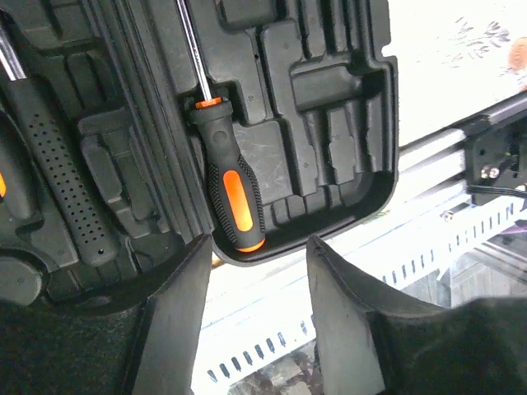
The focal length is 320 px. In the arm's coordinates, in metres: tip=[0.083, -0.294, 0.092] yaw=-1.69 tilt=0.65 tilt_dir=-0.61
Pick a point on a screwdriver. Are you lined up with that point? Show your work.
Screwdriver: at (233, 187)
Where the gripper would land, going straight down: (230, 207)
Offset right in the image ≈ 0.003 m
Offset up in the image ≈ 0.012 m
Image right, in the arm's axes = (cos(yaw), sin(yaw)) = (cos(-1.69), sin(-1.69)) = (-0.119, -0.993)
Image up, in the arm's axes = (-sin(yaw), cos(yaw)) = (0.993, -0.119)
Move = offset right · image right + offset up · image up = 0.003 · (-0.119, -0.993) + 0.012 · (0.993, -0.119) = (0.012, -0.004) m
Goal = tip + move = (0.083, -0.294) + (0.012, -0.004) = (0.095, -0.298) m
Distance to move = √(0.012² + (-0.004)²) = 0.013 m
Lined up (within 0.02 m)? 0.013 < 0.02, so yes
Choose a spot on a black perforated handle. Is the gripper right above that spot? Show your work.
Black perforated handle: at (46, 136)
Where the gripper would land, going straight down: (230, 207)
Offset right in the image ≈ -0.092 m
Offset up in the image ≈ 0.045 m
Image right, in the arm's axes = (cos(yaw), sin(yaw)) = (cos(-1.69), sin(-1.69)) = (-0.119, -0.993)
Image up, in the arm's axes = (-sin(yaw), cos(yaw)) = (0.993, -0.119)
Move = offset right · image right + offset up · image up = -0.092 · (-0.119, -0.993) + 0.045 · (0.993, -0.119) = (0.056, 0.086) m
Goal = tip + move = (0.083, -0.294) + (0.056, 0.086) = (0.139, -0.208) m
Distance to move = √(0.056² + 0.086²) = 0.103 m
Lined up (within 0.02 m)? 0.103 ≥ 0.02, so no
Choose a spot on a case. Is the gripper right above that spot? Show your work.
Case: at (300, 67)
Where the gripper would land, going straight down: (230, 207)
Offset right in the image ≈ 0.049 m
Offset up in the image ≈ 0.081 m
Image right, in the arm's axes = (cos(yaw), sin(yaw)) = (cos(-1.69), sin(-1.69)) = (-0.119, -0.993)
Image up, in the arm's axes = (-sin(yaw), cos(yaw)) = (0.993, -0.119)
Move = offset right · image right + offset up · image up = 0.049 · (-0.119, -0.993) + 0.081 · (0.993, -0.119) = (0.075, -0.058) m
Goal = tip + move = (0.083, -0.294) + (0.075, -0.058) = (0.158, -0.352) m
Distance to move = √(0.075² + (-0.058)²) = 0.095 m
Lined up (within 0.02 m)? 0.095 ≥ 0.02, so no
